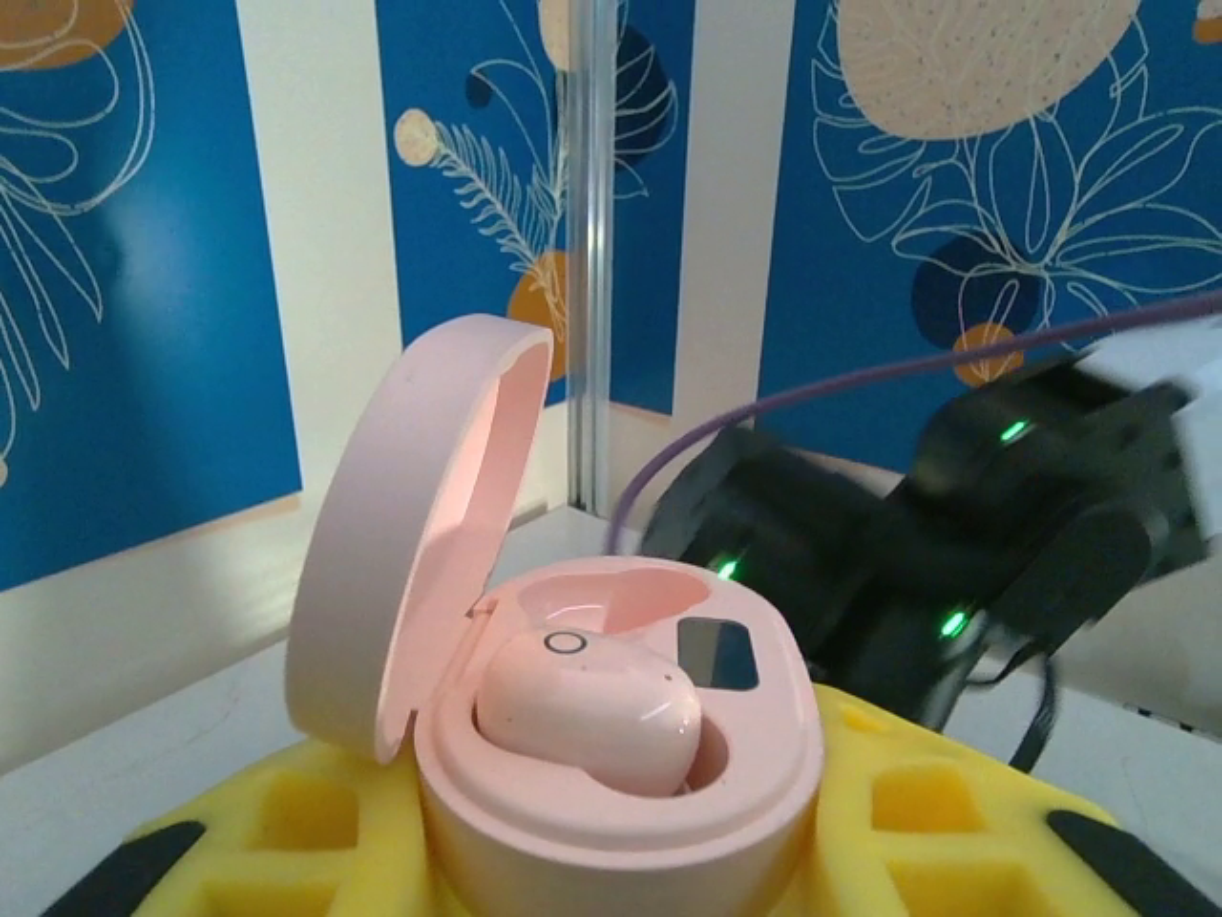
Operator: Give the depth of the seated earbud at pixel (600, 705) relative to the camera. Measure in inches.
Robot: About 2.6 in
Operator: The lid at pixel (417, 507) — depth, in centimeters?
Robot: About 6.0 cm
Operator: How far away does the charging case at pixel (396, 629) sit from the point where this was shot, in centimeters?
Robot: About 6.1 cm
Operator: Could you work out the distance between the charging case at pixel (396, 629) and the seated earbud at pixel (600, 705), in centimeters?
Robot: About 1.9 cm
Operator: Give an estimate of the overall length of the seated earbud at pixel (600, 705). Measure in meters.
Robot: About 0.021 m
